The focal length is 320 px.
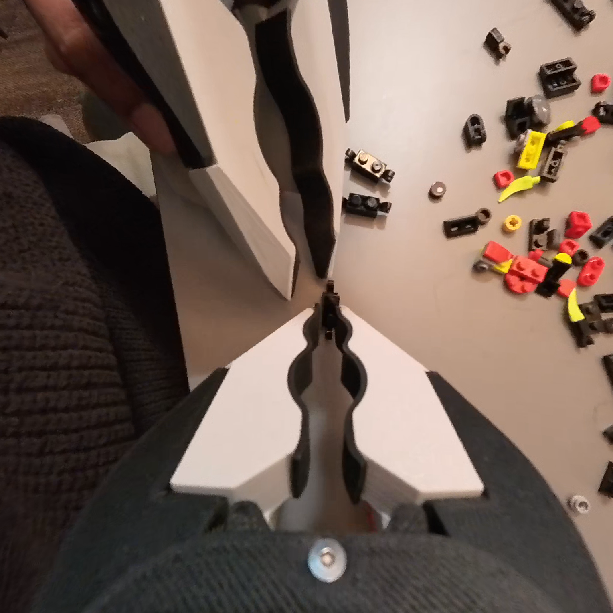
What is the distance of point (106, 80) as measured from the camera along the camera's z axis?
0.114 metres

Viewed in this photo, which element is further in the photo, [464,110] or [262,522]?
[464,110]

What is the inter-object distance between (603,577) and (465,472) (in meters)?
0.164

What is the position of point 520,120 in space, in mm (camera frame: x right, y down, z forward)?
(110, -94, 167)

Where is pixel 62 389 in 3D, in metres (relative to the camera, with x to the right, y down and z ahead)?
(-0.074, 0.026, 0.103)

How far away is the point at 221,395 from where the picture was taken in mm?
85

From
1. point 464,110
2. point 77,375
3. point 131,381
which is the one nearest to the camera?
point 77,375

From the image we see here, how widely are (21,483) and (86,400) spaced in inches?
1.12

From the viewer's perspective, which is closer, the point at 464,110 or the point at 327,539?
the point at 327,539

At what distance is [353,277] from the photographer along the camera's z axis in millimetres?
168

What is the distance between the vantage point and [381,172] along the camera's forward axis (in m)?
0.168

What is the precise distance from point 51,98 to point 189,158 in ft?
4.383

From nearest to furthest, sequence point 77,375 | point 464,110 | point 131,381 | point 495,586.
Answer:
point 495,586 → point 77,375 → point 131,381 → point 464,110

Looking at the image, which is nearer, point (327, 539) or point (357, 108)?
point (327, 539)

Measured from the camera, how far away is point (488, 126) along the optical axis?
0.174 metres

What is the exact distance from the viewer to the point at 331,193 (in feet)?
0.455

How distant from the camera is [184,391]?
17.2 centimetres

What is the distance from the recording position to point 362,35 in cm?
18.8

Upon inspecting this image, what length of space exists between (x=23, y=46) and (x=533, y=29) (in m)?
1.470

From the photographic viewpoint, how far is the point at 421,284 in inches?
6.48

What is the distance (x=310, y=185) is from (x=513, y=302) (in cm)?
11.6

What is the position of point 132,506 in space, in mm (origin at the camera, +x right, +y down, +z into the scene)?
(-32, 38, 59)
